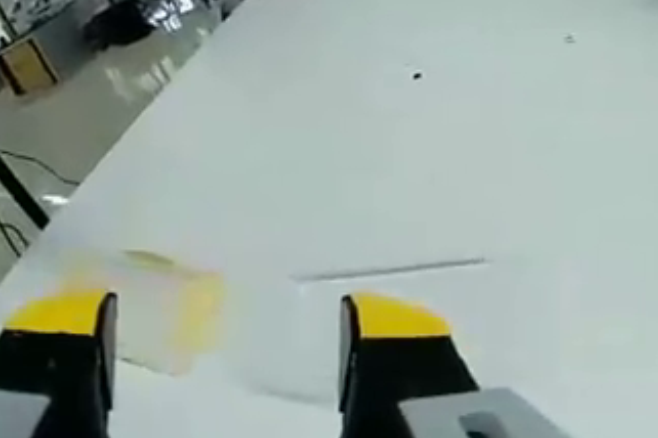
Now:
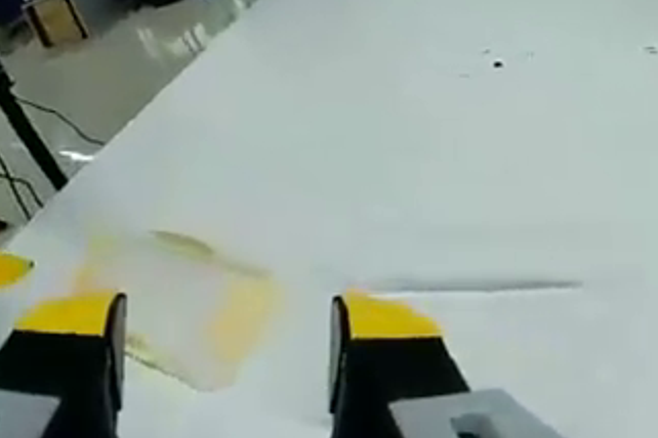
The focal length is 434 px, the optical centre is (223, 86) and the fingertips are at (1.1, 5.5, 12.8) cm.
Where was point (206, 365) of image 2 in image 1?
[170, 353]
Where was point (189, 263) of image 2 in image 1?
[152, 274]
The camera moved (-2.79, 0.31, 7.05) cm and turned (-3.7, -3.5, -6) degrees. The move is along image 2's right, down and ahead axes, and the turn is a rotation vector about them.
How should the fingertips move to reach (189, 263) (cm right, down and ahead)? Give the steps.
Match in image 1: (152, 274)
Lens distortion: too large to triangulate
Depth ≈ 32.3 cm
Right of the camera ≈ -2.7 cm
Down from the camera ≈ 14.0 cm
Offset = (right, down, depth) − fingertips = (-2.7, 14.0, 32.3) − (1.1, 5.5, 12.8) = (-3.8, 8.5, 19.5) cm
Would the fingertips close on that exact spot? no
